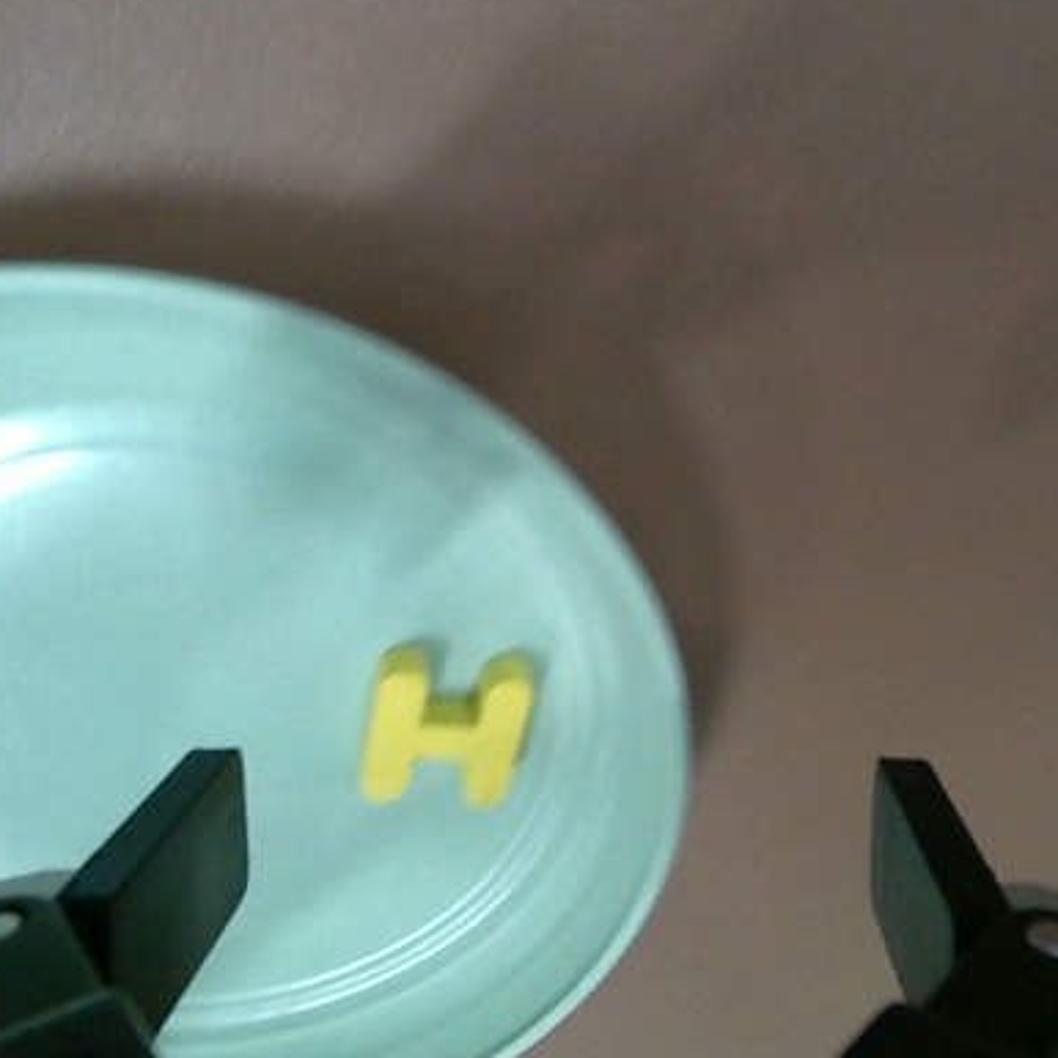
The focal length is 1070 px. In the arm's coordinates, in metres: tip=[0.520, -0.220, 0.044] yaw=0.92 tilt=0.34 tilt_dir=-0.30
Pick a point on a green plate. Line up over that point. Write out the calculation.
Green plate: pixel (72, 564)
Spot straight below the gripper: (548, 653)
Error right in the image ≈ -0.084 m
Error up in the image ≈ 0.023 m
Image right, in the arm's axes = (cos(yaw), sin(yaw)) = (cos(0.92), sin(0.92)) = (0.606, 0.796)
Image up, in the arm's axes = (-sin(yaw), cos(yaw)) = (-0.796, 0.606)
Move = error right × image right + error up × image up = -0.084 × (0.606, 0.796) + 0.023 × (-0.796, 0.606) = (-0.069, -0.053) m
New position = tip + move = (0.520, -0.220) + (-0.069, -0.053) = (0.451, -0.273) m
Distance to move = √((-0.069)² + (-0.053)²) = 0.087 m
Lined up already (within 0.02 m)? 0.087 ≥ 0.02, so no
